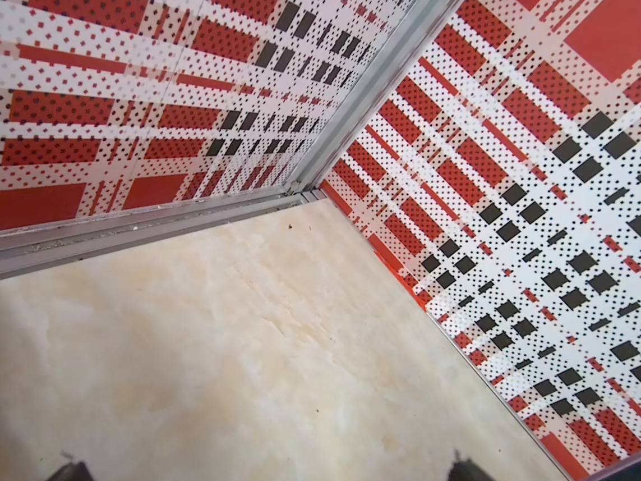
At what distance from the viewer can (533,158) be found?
20.12 inches

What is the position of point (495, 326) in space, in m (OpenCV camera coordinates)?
(0.245, 0.118, 0.575)

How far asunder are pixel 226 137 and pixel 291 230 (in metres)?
0.123

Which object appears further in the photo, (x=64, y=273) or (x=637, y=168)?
(x=637, y=168)

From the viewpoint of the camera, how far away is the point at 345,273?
47.3 cm

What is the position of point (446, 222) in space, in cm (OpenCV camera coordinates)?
(17.3, -2.1, 57.1)

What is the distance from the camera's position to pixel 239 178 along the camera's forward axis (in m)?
0.498

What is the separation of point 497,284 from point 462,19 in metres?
0.321

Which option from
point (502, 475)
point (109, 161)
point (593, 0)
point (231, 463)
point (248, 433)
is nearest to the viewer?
point (231, 463)

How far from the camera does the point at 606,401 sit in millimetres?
535

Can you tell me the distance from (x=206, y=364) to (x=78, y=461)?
3.91 inches

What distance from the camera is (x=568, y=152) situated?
0.496 metres

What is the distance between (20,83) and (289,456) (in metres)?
0.280

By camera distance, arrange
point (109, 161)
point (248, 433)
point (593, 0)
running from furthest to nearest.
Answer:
point (593, 0), point (109, 161), point (248, 433)

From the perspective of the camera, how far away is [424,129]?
0.556 m

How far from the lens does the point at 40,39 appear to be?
0.650 feet

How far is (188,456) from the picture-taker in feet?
0.694

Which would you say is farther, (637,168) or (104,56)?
(637,168)

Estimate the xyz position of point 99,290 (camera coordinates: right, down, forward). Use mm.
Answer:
(-153, 32, 241)

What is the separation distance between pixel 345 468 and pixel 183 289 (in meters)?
0.180

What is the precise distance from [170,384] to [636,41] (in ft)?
1.787

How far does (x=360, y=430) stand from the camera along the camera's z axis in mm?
321

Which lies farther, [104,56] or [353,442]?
[353,442]
